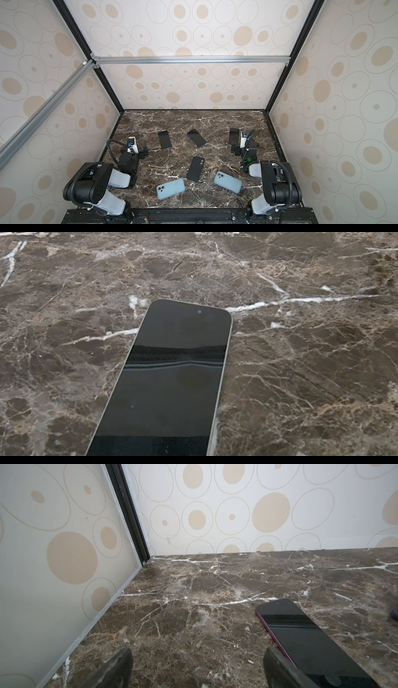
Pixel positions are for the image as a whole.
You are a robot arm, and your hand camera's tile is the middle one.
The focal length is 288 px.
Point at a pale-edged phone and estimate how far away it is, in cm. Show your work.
Location: (161, 408)
Opposite edges: (110, 395), (214, 416)
Size in pixels = sqrt((214 - 110)^2 + (416 - 395)^2) = 106 px
Actual size: about 7.1 cm
Distance from the camera = focal length * actual size / size in pixels = 288 * 7.1 / 106 = 19.3 cm
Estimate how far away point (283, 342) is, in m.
0.231
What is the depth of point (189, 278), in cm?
27.6
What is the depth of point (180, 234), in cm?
32.0
